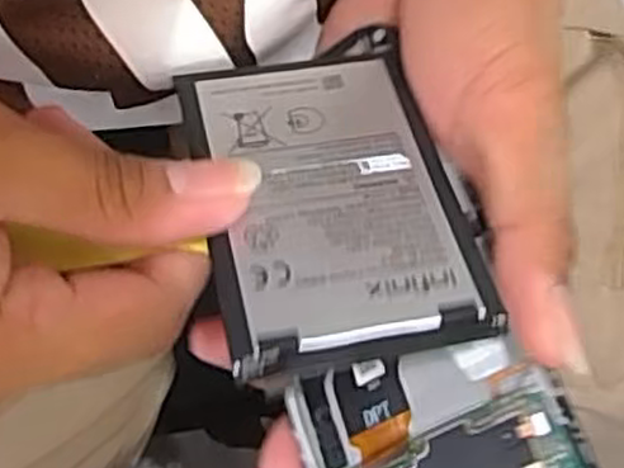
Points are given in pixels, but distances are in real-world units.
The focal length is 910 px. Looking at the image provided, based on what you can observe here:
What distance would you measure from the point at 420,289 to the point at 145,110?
0.14m

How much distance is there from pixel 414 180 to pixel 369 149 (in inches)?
0.62

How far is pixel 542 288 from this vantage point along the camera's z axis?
0.710 feet

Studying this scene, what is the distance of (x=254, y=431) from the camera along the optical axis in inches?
19.95

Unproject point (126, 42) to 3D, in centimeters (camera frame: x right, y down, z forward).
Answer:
(-5.1, -5.3, 25.0)

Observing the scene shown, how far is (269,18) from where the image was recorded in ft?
0.88

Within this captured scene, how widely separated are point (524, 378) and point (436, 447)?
0.093 feet

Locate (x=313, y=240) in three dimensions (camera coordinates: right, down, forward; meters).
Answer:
(0.001, 0.001, 0.221)

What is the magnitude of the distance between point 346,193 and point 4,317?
88 mm

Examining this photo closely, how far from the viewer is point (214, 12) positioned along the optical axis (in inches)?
10.23

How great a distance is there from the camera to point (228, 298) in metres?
0.21

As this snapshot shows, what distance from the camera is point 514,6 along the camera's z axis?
235 millimetres

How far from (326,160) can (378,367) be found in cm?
5.9

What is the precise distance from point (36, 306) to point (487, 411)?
4.41 inches

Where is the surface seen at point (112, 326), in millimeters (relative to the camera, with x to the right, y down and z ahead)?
(-44, 20, 202)

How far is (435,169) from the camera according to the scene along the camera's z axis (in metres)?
0.24

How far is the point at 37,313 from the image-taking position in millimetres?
193

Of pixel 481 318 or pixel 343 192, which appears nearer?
pixel 481 318

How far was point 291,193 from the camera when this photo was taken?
0.23 meters

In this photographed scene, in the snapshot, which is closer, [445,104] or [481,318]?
[481,318]
